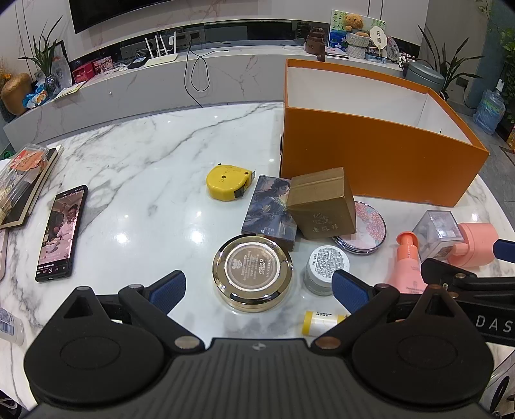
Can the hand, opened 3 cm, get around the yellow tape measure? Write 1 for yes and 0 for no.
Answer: 0
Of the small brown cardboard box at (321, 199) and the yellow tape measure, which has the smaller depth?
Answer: Of the two, the small brown cardboard box at (321, 199) and the yellow tape measure, the one nearest the camera is the small brown cardboard box.
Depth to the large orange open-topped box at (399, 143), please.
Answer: Along the camera's viewing axis, the large orange open-topped box at (399, 143) is 23.2 cm out.
